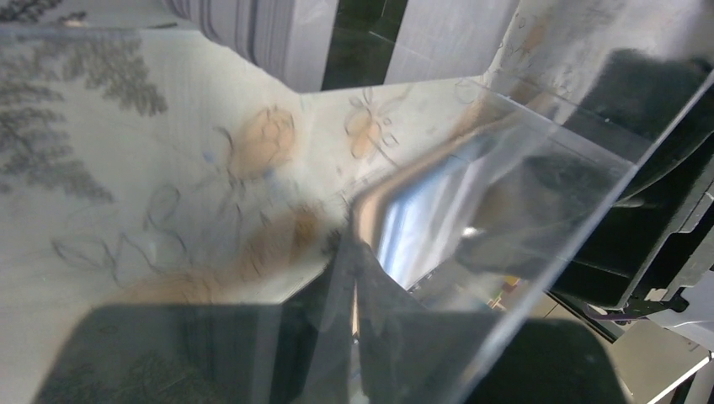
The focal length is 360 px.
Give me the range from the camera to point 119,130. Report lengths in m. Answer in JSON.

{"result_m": 0.06}

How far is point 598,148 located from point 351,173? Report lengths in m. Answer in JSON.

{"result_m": 0.13}

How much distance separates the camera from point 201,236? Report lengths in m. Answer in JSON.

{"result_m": 0.09}

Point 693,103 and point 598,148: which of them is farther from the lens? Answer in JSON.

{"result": "point 598,148"}

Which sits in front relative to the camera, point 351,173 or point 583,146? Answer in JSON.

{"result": "point 351,173"}

